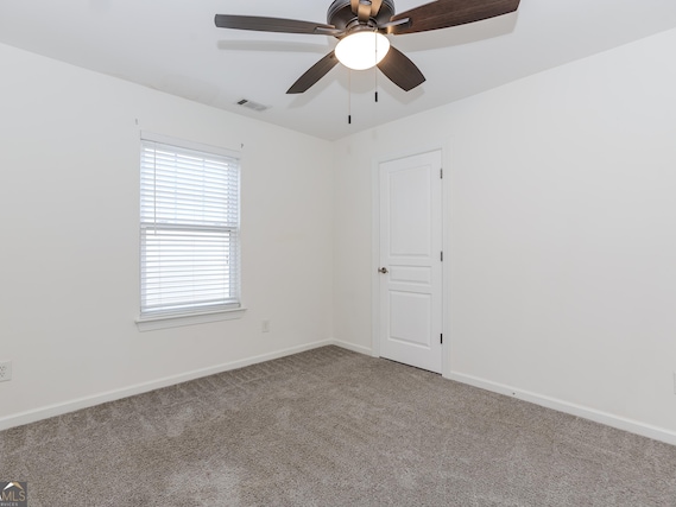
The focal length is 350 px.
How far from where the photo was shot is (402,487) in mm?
1774

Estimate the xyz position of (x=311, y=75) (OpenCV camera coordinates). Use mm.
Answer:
(-157, -1066, 2115)

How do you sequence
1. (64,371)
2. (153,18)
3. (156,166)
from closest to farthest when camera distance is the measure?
(153,18)
(64,371)
(156,166)

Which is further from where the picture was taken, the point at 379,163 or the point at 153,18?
the point at 379,163

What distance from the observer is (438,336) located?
3.34m

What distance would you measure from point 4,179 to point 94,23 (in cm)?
118

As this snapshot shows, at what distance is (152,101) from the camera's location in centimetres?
296

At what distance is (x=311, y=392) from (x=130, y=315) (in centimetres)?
161

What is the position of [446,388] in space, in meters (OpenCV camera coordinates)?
(0.92, 1.15, 3.02)

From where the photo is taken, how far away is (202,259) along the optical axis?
130 inches

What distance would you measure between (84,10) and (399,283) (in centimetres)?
319

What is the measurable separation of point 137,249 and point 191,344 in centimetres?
98

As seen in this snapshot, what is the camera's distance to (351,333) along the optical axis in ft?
13.7

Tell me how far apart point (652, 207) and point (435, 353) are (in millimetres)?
1971

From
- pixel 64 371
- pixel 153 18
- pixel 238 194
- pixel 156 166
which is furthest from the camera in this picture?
pixel 238 194

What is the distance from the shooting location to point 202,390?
2969 mm

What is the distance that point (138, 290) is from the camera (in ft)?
9.46

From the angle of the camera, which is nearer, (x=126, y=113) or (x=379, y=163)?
(x=126, y=113)

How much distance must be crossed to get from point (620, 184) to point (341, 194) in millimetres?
2667

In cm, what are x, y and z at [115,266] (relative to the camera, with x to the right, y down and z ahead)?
(-176, 10, 277)

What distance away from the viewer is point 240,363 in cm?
353

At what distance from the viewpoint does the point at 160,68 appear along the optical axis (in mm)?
2640

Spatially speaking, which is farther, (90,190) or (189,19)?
(90,190)
